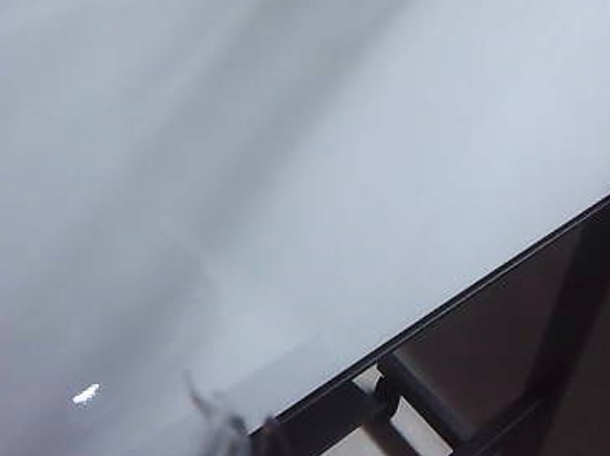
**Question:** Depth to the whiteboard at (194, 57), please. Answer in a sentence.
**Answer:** Relative to the camera, the whiteboard at (194, 57) sits at a depth of 307 mm.

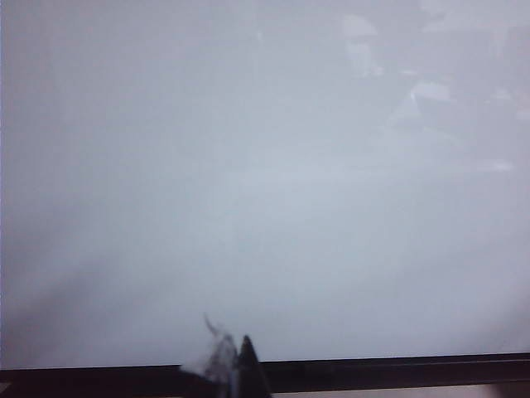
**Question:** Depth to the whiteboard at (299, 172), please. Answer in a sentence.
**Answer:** Relative to the camera, the whiteboard sits at a depth of 348 mm.

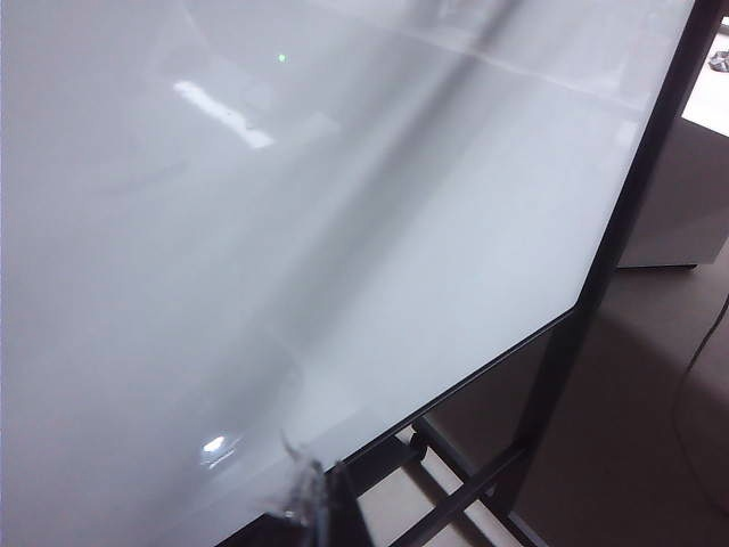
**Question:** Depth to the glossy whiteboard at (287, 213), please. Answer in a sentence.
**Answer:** Relative to the camera, the glossy whiteboard sits at a depth of 306 mm.

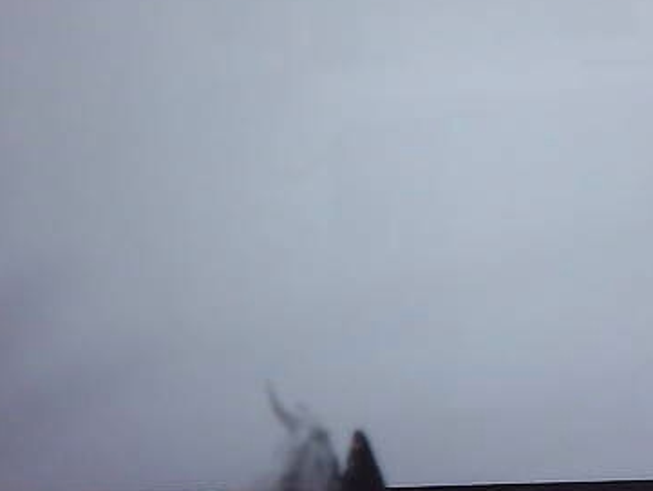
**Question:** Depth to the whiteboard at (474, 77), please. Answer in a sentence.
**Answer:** Relative to the camera, the whiteboard sits at a depth of 348 mm.

